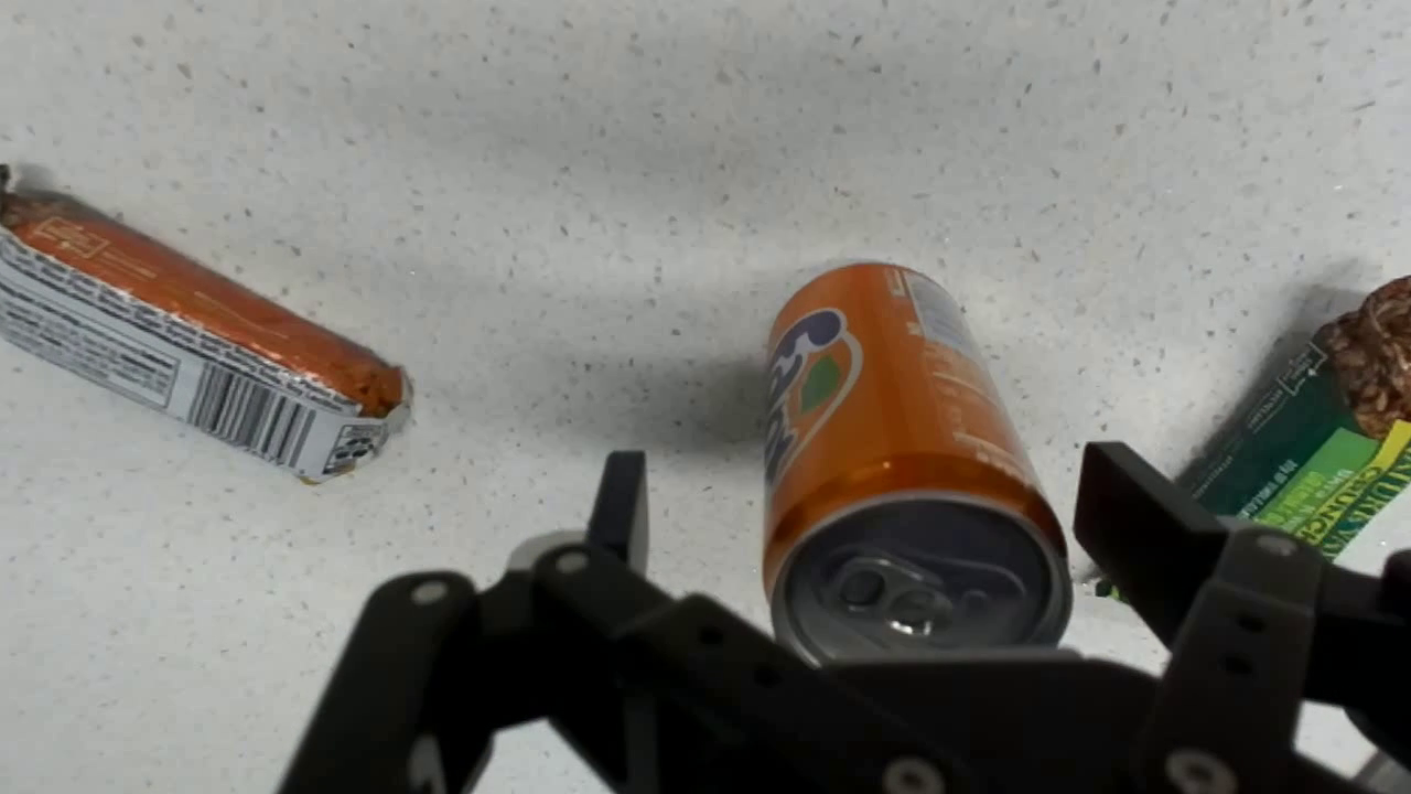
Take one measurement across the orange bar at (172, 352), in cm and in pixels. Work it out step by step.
Real size: about 4.3 cm
Edges: (145, 405), (214, 272)
Size in the image = sqrt((214 - 145)^2 + (405 - 272)^2) = 150 px
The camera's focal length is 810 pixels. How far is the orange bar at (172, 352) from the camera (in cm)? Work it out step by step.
Depth = focal length * real size / size in the image = 810 * 4.3 / 150 = 23.2 cm
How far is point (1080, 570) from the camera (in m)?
0.252
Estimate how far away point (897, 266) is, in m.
0.216
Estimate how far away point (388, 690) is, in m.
0.090
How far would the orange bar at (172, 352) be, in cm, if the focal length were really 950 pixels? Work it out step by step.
Depth = focal length * real size / size in the image = 950 * 4.3 / 150 = 27.2 cm
